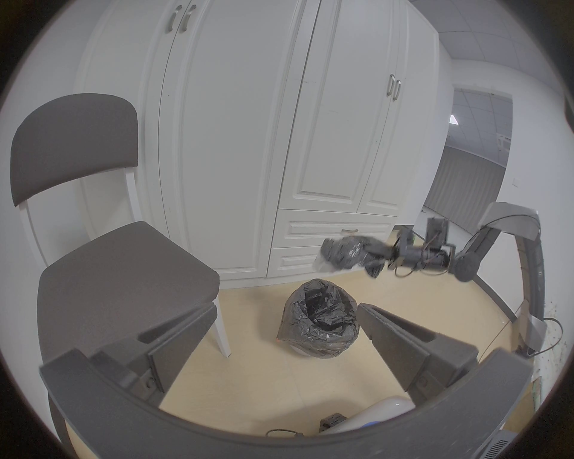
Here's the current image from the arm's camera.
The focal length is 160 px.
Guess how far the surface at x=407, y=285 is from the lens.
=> 96.8 centimeters.
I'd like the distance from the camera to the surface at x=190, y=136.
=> 35.7 centimeters.
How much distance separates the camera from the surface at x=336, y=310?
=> 50.5 centimeters.
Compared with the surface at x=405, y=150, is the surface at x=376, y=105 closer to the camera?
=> Yes.
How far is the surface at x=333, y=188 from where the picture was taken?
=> 60.2 centimeters.
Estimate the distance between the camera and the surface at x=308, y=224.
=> 65.9 centimeters.
